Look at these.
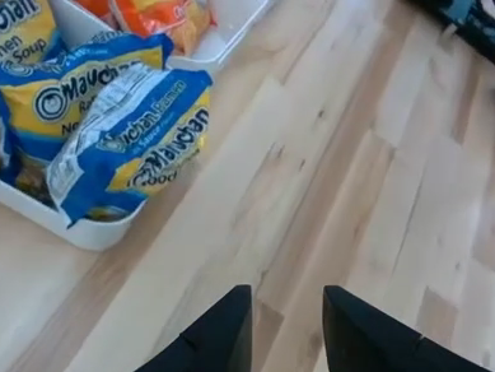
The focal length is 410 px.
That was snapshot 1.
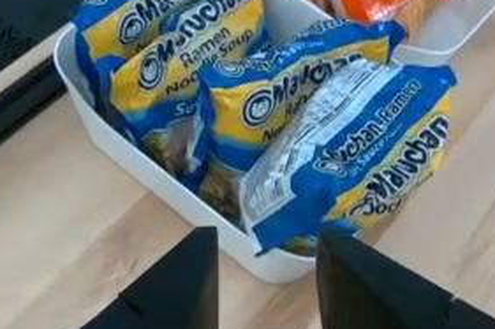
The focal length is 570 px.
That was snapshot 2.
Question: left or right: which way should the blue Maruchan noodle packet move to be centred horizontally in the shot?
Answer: left

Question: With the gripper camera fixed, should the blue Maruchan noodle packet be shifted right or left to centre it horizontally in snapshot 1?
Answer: right

